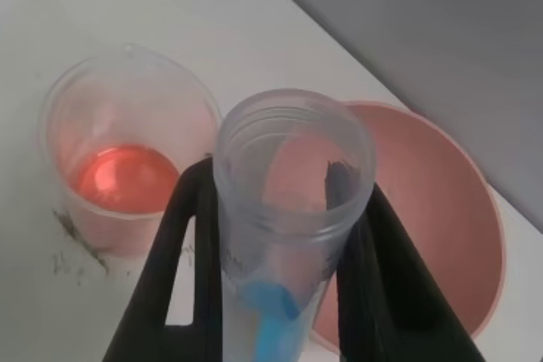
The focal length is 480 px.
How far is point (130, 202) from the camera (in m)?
0.300
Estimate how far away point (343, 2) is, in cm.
35.6
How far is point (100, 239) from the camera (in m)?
0.281
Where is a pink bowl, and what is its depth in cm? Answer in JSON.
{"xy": [429, 178], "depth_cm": 30.6}
